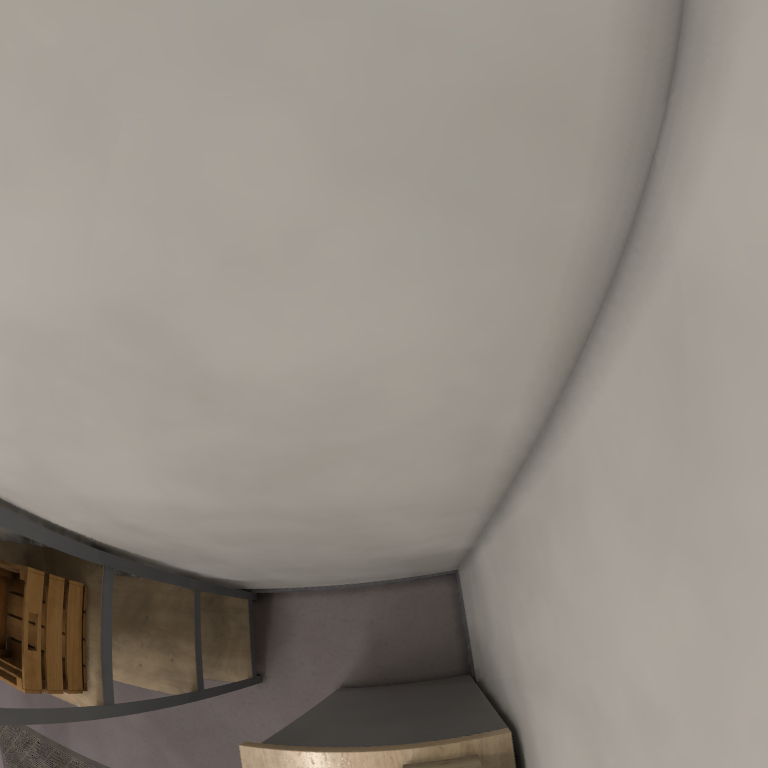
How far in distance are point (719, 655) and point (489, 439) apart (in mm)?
305

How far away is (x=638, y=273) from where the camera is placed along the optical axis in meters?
0.191

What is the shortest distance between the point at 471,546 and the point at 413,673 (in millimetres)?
874

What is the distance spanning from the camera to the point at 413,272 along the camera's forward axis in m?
0.204

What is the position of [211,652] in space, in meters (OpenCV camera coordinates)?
(-0.792, 1.233, 1.348)

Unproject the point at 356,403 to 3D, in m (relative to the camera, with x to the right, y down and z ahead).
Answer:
(-0.022, 0.016, 0.308)

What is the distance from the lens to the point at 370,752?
563 millimetres

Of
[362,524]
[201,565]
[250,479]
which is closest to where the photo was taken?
[250,479]

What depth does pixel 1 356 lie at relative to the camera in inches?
7.76

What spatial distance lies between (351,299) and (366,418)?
137 mm

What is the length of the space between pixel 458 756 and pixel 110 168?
1.024m

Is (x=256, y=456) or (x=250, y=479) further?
(x=250, y=479)

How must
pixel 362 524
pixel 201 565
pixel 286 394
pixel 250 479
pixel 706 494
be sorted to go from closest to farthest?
pixel 706 494 < pixel 286 394 < pixel 250 479 < pixel 362 524 < pixel 201 565

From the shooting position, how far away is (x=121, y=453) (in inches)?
13.40

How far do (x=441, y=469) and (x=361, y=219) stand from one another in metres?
0.342

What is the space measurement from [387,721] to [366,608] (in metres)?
0.751

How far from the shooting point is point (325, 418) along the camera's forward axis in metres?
0.322

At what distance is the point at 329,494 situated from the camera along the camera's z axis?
0.482 meters

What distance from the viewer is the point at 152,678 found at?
912 mm

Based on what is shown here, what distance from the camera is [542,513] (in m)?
0.426

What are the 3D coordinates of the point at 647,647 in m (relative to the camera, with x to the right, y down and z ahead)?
(0.193, 0.193, 0.189)

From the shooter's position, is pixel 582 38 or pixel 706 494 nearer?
pixel 582 38

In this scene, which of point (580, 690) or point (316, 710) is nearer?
point (580, 690)
